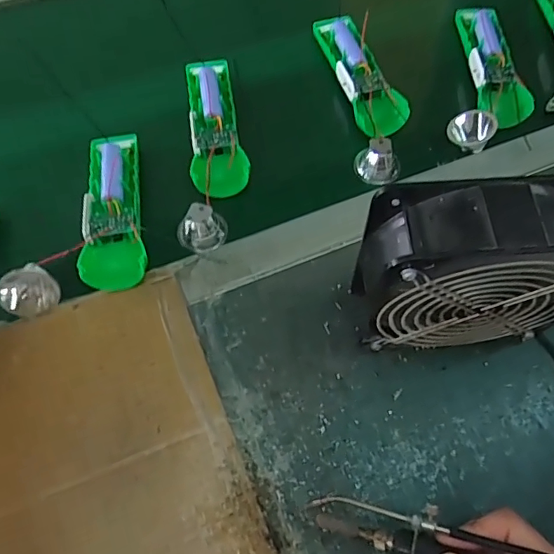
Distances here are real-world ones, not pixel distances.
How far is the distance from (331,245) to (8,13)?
0.485 meters

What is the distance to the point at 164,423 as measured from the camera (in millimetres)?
364

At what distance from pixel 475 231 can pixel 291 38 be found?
360 millimetres

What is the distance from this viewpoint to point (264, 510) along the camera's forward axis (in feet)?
1.109

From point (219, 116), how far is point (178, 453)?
0.958 ft

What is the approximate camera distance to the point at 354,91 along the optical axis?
18.65 inches

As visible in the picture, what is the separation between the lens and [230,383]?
1.252ft

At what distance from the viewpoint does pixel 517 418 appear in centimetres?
36.1

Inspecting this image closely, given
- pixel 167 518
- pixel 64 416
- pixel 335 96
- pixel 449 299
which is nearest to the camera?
pixel 449 299

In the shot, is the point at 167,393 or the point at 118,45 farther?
the point at 118,45

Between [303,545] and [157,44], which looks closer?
[303,545]

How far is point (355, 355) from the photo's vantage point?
389 mm

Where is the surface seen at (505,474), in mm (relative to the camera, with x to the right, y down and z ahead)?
(164, 142, 344)

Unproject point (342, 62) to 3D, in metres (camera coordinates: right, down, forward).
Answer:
(0.065, -0.207, 0.492)

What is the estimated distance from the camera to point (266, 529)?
330 millimetres

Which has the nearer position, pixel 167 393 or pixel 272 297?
pixel 167 393

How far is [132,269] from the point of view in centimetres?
40.6

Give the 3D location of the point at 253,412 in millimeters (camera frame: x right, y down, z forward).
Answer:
(-17, 102, 371)

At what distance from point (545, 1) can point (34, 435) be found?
611mm

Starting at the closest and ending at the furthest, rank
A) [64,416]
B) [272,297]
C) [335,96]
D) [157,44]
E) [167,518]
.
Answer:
[167,518], [64,416], [272,297], [335,96], [157,44]

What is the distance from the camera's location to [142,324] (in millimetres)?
398

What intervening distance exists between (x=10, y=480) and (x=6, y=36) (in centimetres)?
51.6

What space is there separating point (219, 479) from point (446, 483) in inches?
6.32
